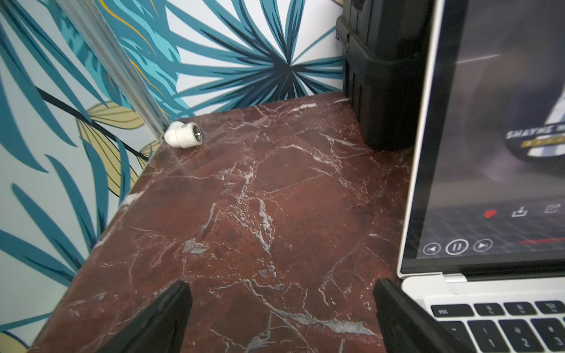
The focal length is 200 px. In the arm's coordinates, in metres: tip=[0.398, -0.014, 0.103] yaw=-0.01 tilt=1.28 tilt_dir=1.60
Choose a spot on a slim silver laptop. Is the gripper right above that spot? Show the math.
Slim silver laptop: pixel (481, 261)
Where the gripper would land: (298, 330)
Error right in the picture ≈ 0.144 m
Error up in the picture ≈ 0.031 m
Picture right, in the arm's axes = (cos(yaw), sin(yaw)) = (cos(-0.01), sin(-0.01)) = (1.000, -0.010)
Picture up, in the arm's axes = (-sin(yaw), cos(yaw)) = (0.010, 1.000)
Move = error right × picture right + error up × picture up = 0.144 × (1.000, -0.010) + 0.031 × (0.010, 1.000) = (0.144, 0.030) m
Target = tip + move = (0.398, -0.014) + (0.144, 0.030) = (0.542, 0.016) m
Distance to move = √(0.144² + 0.030²) = 0.147 m
Lined up (within 0.02 m)? 0.147 ≥ 0.02, so no
